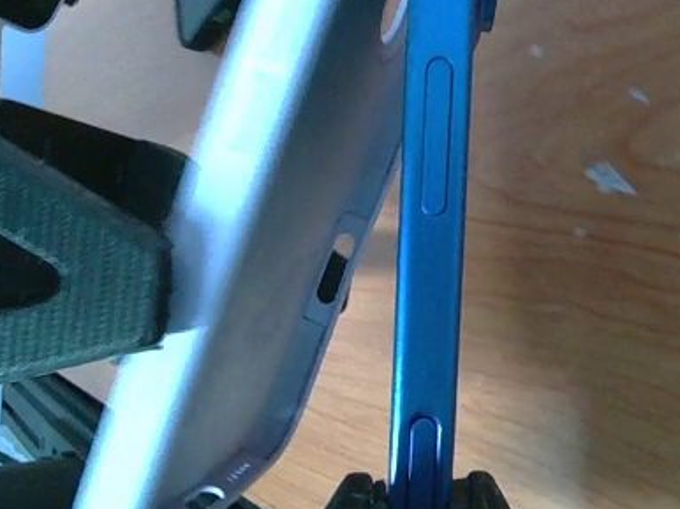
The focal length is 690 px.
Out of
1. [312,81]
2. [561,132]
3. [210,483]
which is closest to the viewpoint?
[312,81]

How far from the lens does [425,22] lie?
0.08 m

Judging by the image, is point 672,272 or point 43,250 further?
point 672,272

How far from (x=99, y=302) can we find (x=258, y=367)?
0.111 ft

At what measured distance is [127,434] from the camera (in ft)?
0.35

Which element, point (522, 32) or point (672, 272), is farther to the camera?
point (522, 32)

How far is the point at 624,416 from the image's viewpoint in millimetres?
146

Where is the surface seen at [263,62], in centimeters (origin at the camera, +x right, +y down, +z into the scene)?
(-1.0, -2.6, 9.6)

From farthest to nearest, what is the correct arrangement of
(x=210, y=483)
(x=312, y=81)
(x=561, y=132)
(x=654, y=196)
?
(x=561, y=132) → (x=654, y=196) → (x=210, y=483) → (x=312, y=81)

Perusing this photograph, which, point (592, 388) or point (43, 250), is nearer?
point (43, 250)

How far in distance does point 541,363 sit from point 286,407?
2.58 inches

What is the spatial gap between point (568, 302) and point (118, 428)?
0.341ft

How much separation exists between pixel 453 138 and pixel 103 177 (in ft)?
0.47

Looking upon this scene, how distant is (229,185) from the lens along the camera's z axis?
100 millimetres

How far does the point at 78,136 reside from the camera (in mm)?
188

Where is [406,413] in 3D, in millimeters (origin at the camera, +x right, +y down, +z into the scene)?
(8, 18, 79)

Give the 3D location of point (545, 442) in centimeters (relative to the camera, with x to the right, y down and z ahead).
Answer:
(5.0, 4.6, 16.4)

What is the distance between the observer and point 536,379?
0.549 ft

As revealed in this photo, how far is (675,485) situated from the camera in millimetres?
135

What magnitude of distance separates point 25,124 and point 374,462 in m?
0.14

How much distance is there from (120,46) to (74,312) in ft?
1.30

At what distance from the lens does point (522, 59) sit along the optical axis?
177mm

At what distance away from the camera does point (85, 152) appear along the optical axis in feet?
0.63
